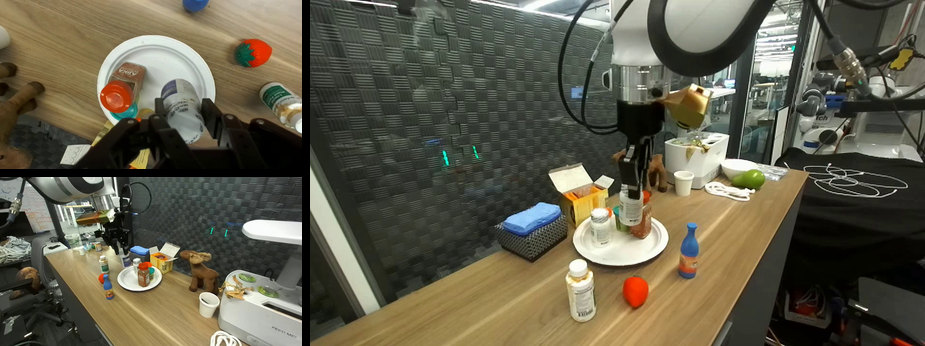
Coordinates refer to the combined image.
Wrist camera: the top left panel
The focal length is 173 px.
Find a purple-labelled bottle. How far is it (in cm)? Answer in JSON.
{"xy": [185, 110], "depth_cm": 15.2}
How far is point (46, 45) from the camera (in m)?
0.34
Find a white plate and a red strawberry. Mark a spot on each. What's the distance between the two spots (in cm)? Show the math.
White plate: pixel (165, 56), depth ~ 30.6 cm
Red strawberry: pixel (257, 53), depth ~ 24.3 cm
Difference across the image ~ 12.5 cm
Depth difference = 30.6 - 24.3 = 6.3 cm
Distance = sqrt(difference across the image**2 + depth difference**2) = sqrt(12.5**2 + 6.3**2) = 14.0 cm
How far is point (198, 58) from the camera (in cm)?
28.1
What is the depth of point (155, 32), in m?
0.29
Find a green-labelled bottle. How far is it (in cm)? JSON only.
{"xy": [281, 101], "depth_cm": 24.9}
